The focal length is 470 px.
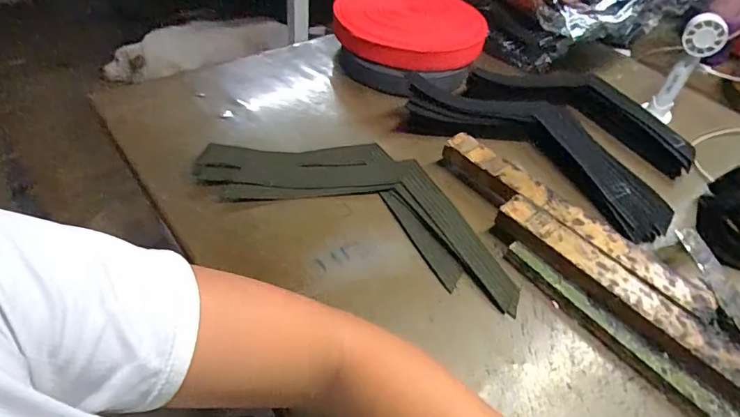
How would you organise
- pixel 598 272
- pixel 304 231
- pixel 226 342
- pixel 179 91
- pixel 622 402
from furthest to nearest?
pixel 179 91
pixel 304 231
pixel 598 272
pixel 622 402
pixel 226 342

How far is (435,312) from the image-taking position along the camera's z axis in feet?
1.526

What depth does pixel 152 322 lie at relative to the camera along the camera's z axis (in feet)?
0.725

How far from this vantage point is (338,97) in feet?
2.442

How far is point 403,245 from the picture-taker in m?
0.514

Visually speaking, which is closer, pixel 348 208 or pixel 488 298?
pixel 488 298

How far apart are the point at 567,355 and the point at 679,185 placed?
34.7 centimetres

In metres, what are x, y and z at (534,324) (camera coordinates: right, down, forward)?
(0.160, 0.113, 0.462)

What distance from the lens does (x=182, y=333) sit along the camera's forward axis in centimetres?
23.2

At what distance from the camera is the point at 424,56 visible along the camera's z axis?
0.706m

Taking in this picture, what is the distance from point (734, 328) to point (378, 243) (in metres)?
0.341

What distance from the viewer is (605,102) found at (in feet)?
2.108

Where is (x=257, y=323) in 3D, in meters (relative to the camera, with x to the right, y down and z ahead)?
(-0.065, 0.066, 0.272)

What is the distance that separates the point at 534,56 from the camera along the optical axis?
0.799 meters

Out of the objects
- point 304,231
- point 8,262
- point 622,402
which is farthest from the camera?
point 304,231

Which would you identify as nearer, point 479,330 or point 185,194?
point 479,330

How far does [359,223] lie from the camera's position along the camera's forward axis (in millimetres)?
533

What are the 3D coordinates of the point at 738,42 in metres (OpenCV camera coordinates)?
(0.708, -0.318, 0.909)

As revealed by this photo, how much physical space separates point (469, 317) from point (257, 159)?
315 millimetres

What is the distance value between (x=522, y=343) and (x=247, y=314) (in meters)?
0.283

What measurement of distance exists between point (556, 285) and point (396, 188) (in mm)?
207

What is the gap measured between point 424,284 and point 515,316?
9.6 centimetres

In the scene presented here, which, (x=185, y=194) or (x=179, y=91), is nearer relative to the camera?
(x=185, y=194)
